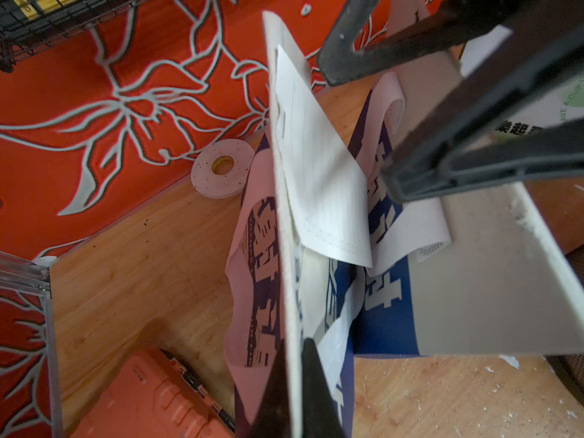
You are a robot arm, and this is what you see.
### Pixel (577, 315) — depth, in centimetres?
7.1 centimeters.

### Pixel (348, 303) — depth, in centimetres?
17.6 centimeters.

### Pixel (118, 31) — depth, in centimetres?
30.2 centimeters.

### Pixel (271, 80) — depth, in centimetres?
9.0 centimeters.

